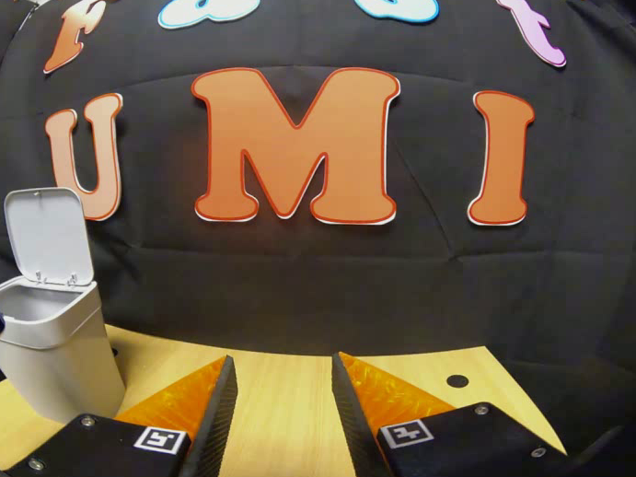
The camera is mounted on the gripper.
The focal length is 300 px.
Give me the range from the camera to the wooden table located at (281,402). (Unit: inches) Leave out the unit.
21
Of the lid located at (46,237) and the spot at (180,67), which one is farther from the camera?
spot at (180,67)
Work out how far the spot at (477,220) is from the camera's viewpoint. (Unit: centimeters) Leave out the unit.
57
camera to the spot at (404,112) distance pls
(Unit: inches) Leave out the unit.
19
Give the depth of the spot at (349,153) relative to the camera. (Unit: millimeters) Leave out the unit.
517
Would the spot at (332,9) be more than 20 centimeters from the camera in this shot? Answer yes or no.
yes
